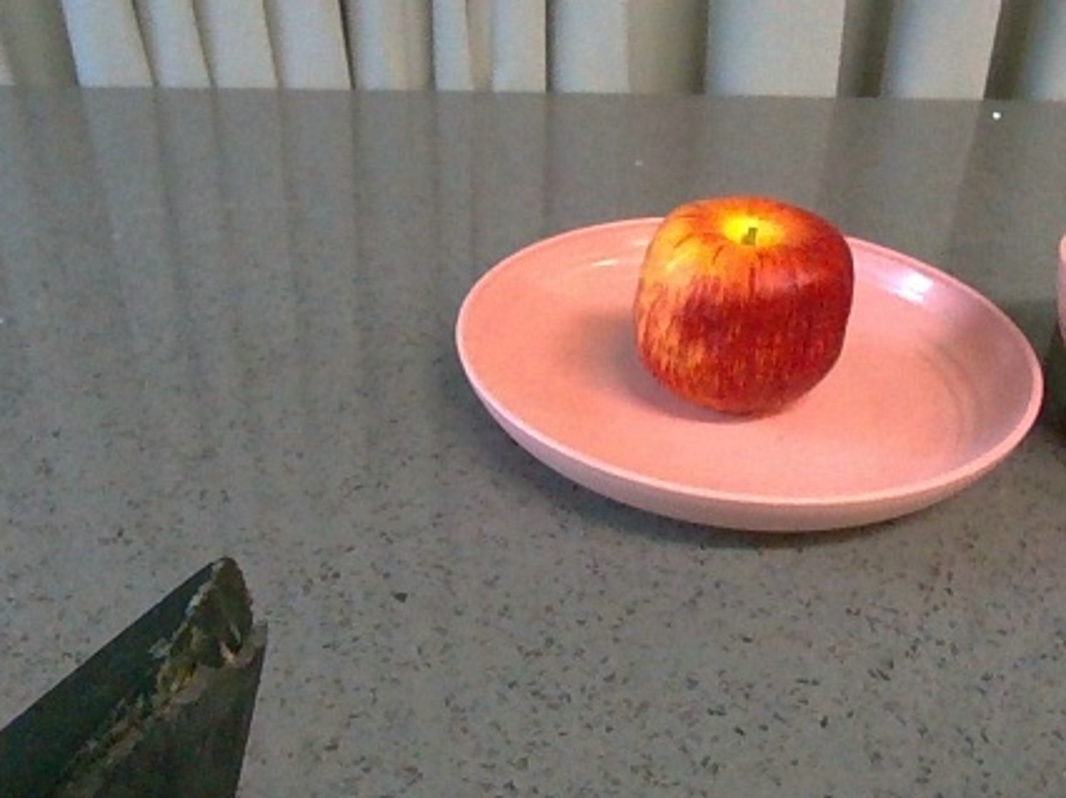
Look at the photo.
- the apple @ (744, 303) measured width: 2.6 in
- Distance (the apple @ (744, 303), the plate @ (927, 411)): 3.4 in
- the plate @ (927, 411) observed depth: 13.3 in
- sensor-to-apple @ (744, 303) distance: 11.8 in
